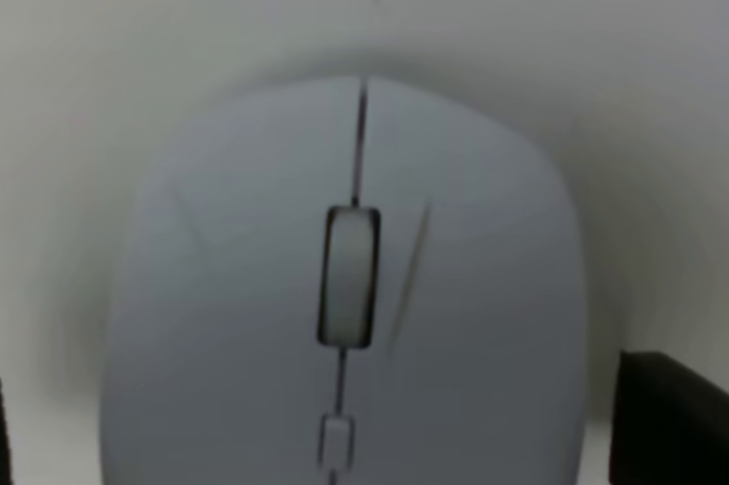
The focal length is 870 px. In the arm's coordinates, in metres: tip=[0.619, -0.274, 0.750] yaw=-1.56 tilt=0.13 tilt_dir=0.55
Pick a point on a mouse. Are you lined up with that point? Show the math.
Mouse: pixel (345, 312)
Going straight down, the gripper lands at: (300, 401)
Error right in the image: about 0.005 m
Error up in the image: about 0.020 m
Image right, in the arm's axes = (cos(yaw), sin(yaw)) = (cos(-1.56), sin(-1.56)) = (0.011, -1.000)
Image up, in the arm's axes = (-sin(yaw), cos(yaw)) = (1.000, 0.011)
Move = error right * image right + error up * image up = 0.005 * (0.011, -1.000) + 0.020 * (1.000, 0.011) = (0.020, -0.005) m
Target = tip + move = (0.619, -0.274) + (0.020, -0.005) = (0.639, -0.279) m
Length of the move = sqrt(0.020^2 + (-0.005)^2) = 0.021 m
Lined up (within 0.02 m)? 0.021 >= 0.02, so no
